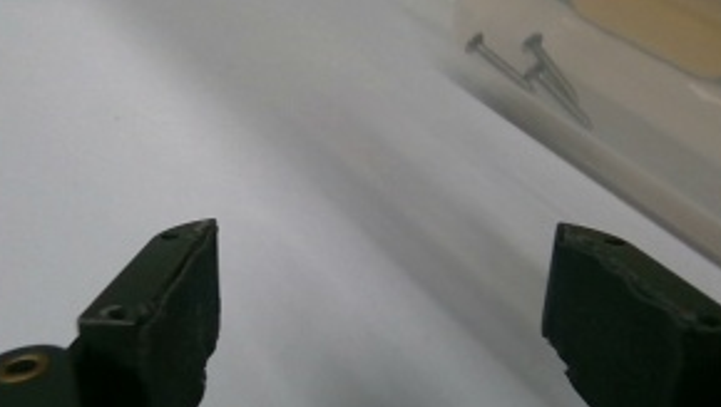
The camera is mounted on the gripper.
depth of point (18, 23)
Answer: 0.219 meters
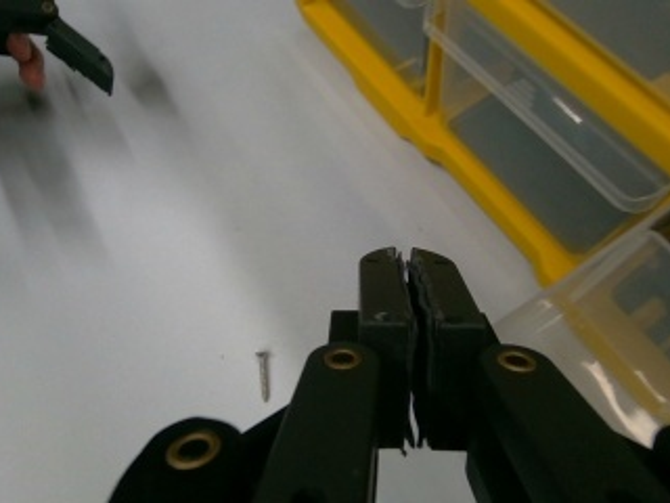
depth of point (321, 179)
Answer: 0.274 meters
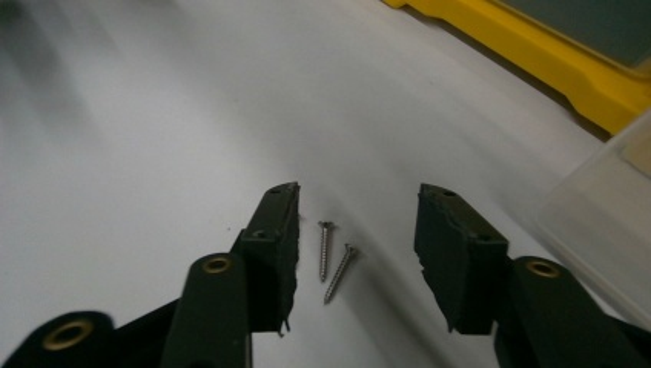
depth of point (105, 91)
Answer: 0.191 meters
